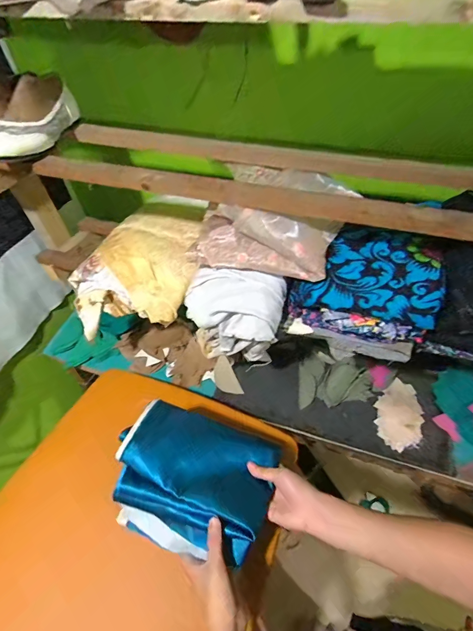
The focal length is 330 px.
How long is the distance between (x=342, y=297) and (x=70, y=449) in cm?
60.6

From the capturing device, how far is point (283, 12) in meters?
0.350

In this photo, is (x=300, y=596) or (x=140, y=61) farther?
(x=300, y=596)

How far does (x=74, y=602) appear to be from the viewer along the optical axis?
561 mm

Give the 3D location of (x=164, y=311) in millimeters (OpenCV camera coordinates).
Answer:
(-134, -8, 620)

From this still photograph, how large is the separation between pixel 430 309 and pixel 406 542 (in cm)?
30.3

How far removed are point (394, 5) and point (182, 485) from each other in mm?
691

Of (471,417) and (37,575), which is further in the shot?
(471,417)

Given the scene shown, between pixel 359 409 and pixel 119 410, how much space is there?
54.9 cm

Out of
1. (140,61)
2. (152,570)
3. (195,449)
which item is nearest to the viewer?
(195,449)

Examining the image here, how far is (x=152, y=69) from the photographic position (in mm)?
740

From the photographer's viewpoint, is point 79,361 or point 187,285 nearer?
point 187,285

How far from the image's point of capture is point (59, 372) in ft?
3.337

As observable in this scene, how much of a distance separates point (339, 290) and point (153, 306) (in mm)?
333

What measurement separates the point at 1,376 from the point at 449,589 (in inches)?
41.43

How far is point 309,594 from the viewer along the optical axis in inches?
42.00

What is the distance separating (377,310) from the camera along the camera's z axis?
0.510 m

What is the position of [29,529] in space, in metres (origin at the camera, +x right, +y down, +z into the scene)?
(-0.356, 0.368, 0.573)

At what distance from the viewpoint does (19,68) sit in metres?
0.759

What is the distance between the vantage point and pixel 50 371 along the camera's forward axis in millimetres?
1003

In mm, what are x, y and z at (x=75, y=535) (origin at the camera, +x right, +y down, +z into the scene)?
(-298, 407, 617)

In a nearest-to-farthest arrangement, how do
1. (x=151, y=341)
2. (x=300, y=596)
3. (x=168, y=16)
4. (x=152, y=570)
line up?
(x=168, y=16) → (x=152, y=570) → (x=151, y=341) → (x=300, y=596)

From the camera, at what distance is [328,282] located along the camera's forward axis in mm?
544
